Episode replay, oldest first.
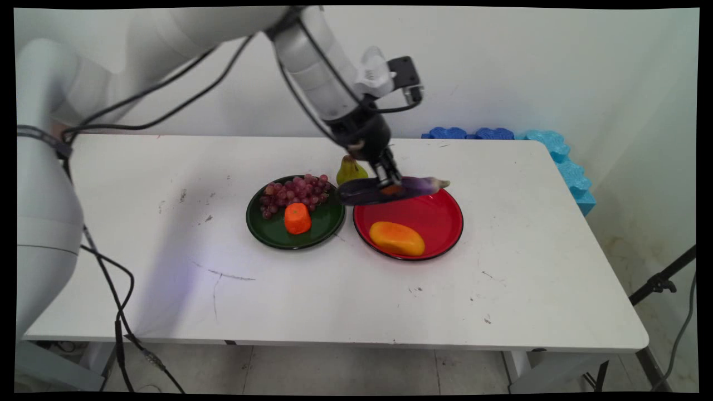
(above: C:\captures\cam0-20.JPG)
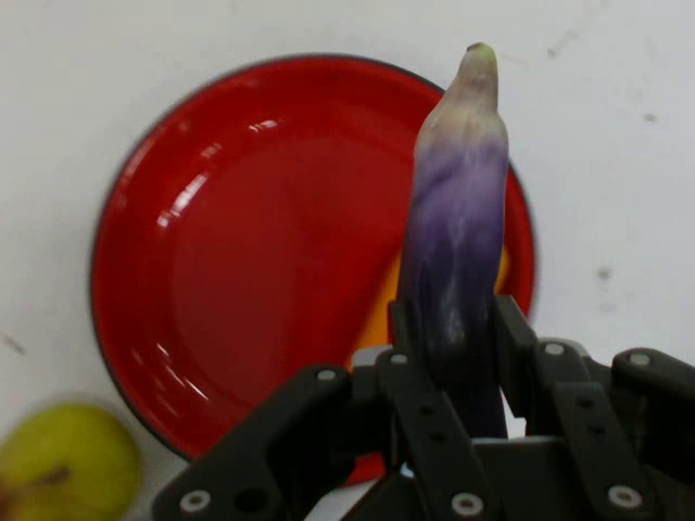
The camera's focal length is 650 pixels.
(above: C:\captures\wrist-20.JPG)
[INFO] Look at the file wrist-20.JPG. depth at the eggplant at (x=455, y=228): 0.177 m
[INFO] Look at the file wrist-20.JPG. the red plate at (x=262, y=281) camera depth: 0.386 m
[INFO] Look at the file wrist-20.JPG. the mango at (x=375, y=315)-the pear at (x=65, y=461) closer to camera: The pear
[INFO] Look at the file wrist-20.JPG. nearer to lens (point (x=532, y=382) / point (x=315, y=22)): Point (x=532, y=382)
